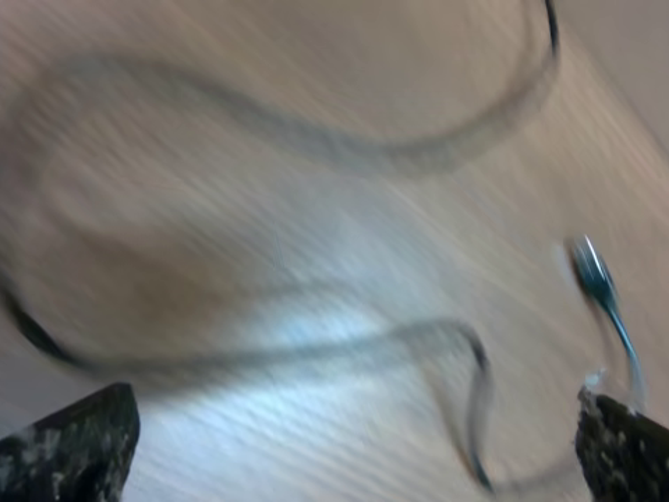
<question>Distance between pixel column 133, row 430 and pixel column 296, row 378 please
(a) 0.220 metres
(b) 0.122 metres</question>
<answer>(b)</answer>
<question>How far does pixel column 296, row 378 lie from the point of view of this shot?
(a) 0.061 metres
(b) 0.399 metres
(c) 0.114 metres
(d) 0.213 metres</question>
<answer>(d)</answer>
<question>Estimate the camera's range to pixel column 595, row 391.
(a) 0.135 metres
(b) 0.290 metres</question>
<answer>(b)</answer>
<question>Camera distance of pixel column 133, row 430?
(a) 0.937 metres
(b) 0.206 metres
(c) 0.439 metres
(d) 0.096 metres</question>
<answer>(d)</answer>
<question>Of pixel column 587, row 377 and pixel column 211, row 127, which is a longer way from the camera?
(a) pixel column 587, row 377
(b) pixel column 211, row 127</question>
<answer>(a)</answer>
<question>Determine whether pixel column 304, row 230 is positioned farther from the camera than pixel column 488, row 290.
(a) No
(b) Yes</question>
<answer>(a)</answer>
